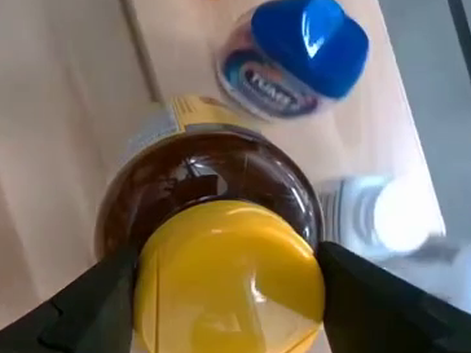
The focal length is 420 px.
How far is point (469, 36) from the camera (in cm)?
139.4
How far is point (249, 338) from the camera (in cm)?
9.3
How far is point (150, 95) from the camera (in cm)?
32.1
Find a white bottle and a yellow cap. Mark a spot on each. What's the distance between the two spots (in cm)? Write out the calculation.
White bottle: at (375, 220), depth ≈ 22.7 cm
Yellow cap: at (228, 287), depth ≈ 9.1 cm
Difference in the image plane ≈ 9.3 cm
Depth difference = 22.7 - 9.1 = 13.6 cm
Straight-line distance = sqrt(difference in the image plane^2 + depth difference^2) = sqrt(9.3^2 + 13.6^2) = 16.5 cm
